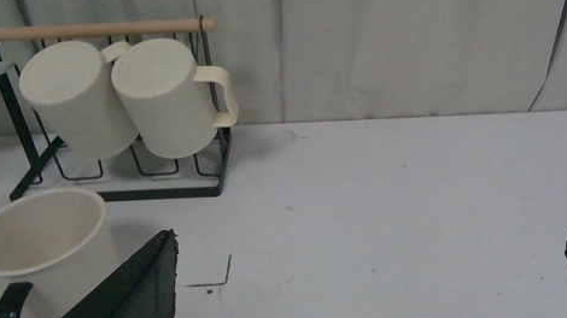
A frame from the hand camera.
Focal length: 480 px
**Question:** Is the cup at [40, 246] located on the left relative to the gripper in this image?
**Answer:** yes

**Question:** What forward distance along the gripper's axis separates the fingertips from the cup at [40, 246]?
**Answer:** 22.1 centimeters

